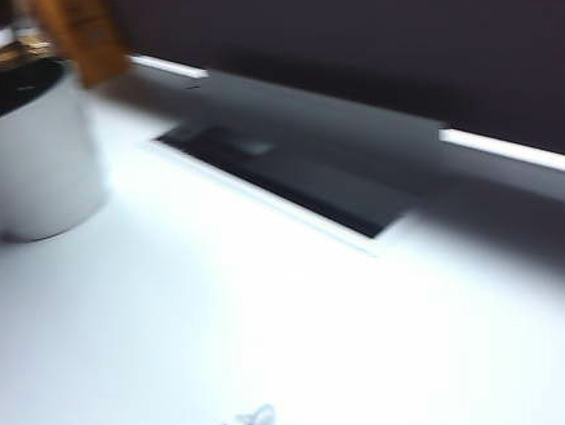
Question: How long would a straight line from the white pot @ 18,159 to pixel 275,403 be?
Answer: 284 millimetres

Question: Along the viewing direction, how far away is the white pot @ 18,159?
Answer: 474 millimetres

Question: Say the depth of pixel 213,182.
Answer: 597 millimetres

